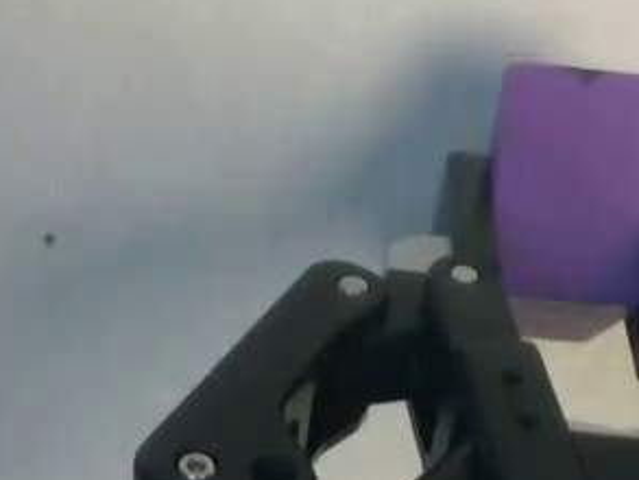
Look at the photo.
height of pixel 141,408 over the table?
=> 0 mm
